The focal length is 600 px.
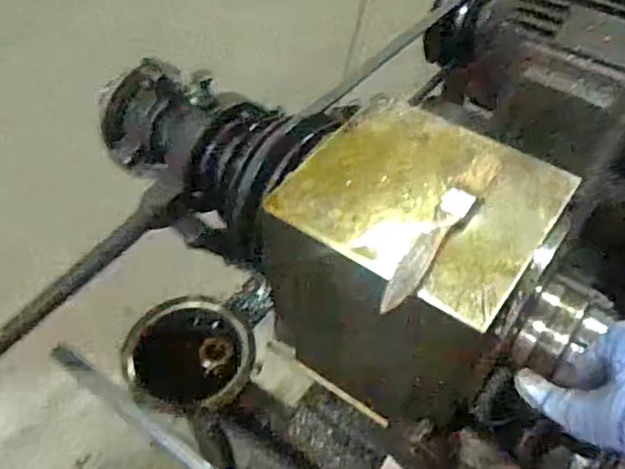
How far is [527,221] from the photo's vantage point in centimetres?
40.3

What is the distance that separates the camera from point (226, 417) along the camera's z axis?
61.9 centimetres

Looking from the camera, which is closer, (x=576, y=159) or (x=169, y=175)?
(x=169, y=175)

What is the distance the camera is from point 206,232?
1.784 ft

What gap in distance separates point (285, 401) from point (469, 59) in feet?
1.516

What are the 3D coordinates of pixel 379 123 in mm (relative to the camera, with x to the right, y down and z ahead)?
(53, -87, 469)

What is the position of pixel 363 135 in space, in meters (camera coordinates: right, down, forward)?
(0.039, -0.076, 0.457)

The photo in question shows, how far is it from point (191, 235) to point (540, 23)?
0.418 metres

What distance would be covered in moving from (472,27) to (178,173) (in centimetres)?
41.7

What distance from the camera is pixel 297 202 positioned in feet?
1.354

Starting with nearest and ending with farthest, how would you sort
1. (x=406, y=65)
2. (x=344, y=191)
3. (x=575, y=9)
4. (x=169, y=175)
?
(x=344, y=191), (x=169, y=175), (x=575, y=9), (x=406, y=65)

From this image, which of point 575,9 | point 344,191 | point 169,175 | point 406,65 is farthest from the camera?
point 406,65

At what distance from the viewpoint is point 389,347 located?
0.577 meters

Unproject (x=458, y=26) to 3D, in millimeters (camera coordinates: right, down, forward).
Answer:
(178, -253, 727)

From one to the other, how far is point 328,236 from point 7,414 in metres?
1.310

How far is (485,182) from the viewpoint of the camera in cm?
41.0

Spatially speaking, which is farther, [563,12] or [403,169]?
[563,12]

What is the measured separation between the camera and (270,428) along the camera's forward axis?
62.2cm

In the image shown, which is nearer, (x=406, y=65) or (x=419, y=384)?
(x=419, y=384)

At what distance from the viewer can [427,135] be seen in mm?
459

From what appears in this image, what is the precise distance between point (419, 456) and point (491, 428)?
8.4 centimetres

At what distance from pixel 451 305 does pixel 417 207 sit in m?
0.082

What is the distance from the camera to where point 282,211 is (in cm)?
41.3
